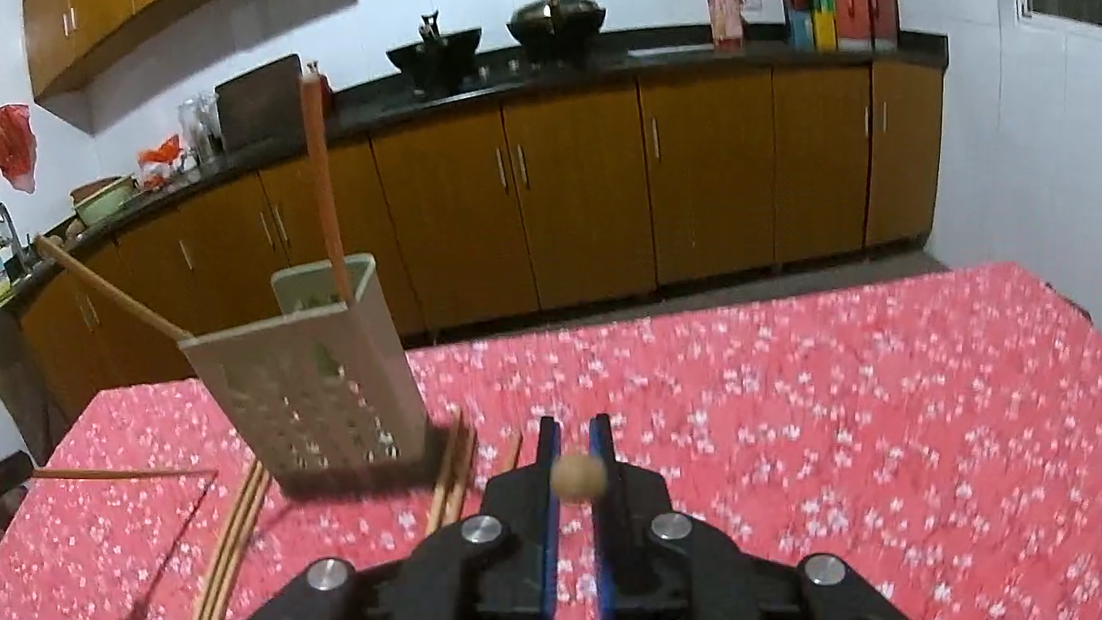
Q1. Let's figure out how wide the chopstick is. Give it in meters. Just the number.
A1. 0.01

Q2. How far does the camera sit from the chopstick (meters)? Just the number.
A2. 0.09

Q3. As seen in the photo, which lies farther from the camera: the holder or the bench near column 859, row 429?
A3. bench

